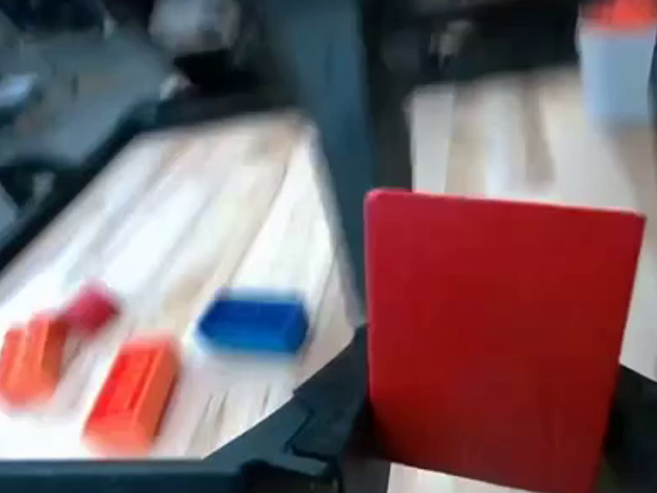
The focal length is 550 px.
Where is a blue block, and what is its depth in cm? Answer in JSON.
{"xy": [259, 323], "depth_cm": 33.6}
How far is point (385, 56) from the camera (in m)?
0.10
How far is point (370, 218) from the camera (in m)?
0.07
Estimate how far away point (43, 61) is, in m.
4.67
